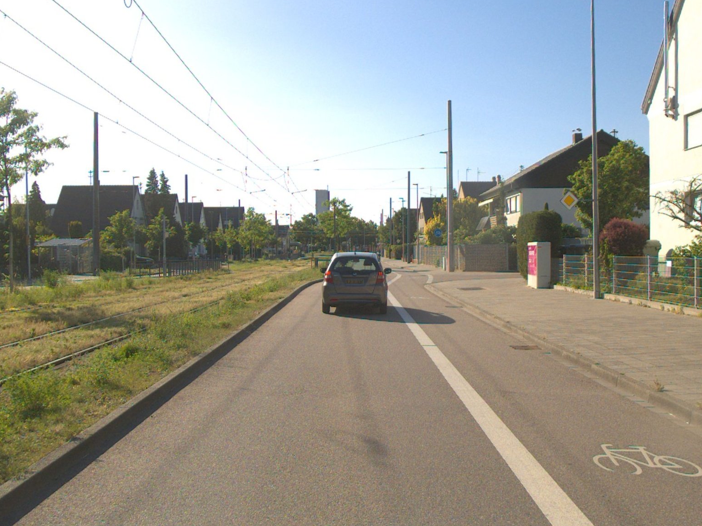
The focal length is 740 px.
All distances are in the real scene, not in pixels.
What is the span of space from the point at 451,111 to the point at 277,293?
106 feet

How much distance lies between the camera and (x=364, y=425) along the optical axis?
6946 millimetres

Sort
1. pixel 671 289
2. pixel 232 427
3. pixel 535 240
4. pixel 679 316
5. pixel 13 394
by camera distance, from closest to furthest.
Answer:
1. pixel 232 427
2. pixel 13 394
3. pixel 679 316
4. pixel 671 289
5. pixel 535 240

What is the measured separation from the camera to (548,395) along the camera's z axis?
8.35 m

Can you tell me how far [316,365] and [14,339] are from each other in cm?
580

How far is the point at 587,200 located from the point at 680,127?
528 cm

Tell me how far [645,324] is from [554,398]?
23.3ft

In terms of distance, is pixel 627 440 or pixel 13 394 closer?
pixel 627 440

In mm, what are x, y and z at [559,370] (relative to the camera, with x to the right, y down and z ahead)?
(2884, 1423, 10145)

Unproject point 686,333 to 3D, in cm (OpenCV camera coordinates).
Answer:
(582, 116, 1266)

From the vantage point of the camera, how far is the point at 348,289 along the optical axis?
17.8 m

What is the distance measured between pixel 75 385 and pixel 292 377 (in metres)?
2.58

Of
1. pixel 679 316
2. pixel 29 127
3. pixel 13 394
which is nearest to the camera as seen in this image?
pixel 13 394

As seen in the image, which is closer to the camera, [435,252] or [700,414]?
[700,414]

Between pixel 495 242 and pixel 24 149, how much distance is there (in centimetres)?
3504

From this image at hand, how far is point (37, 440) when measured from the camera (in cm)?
596

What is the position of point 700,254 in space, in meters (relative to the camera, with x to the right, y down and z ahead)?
(8.32, -0.18, 17.31)

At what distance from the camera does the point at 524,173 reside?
5408 cm

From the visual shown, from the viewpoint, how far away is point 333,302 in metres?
17.9

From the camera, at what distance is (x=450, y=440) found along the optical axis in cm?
635

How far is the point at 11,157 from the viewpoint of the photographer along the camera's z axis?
72.5 ft

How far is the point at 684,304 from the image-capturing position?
17.0m

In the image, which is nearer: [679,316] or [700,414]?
[700,414]
